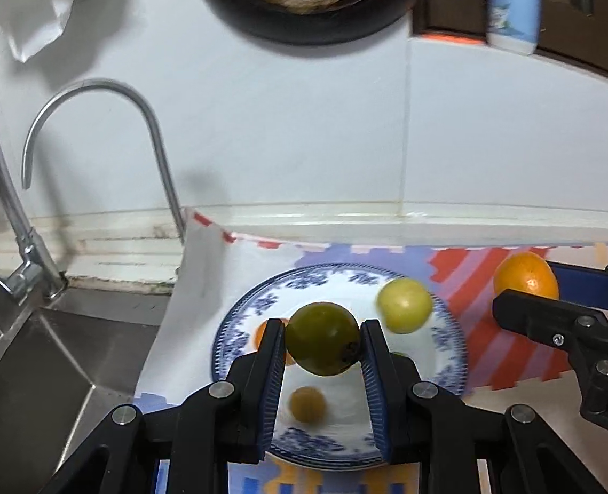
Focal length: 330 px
What's the straight distance from the blue-patterned plate located at (449, 342) over to the dark green fruit located at (321, 338) (inches)?
Answer: About 7.9 inches.
Give me the range from the camera to the yellow-green fruit located at (404, 305). (Unit: inches)
Answer: About 10.4 inches.
Work out how far the dark green fruit located at (321, 338) is from the camera's viewpoint. (Unit: inches)
Answer: About 4.3 inches.
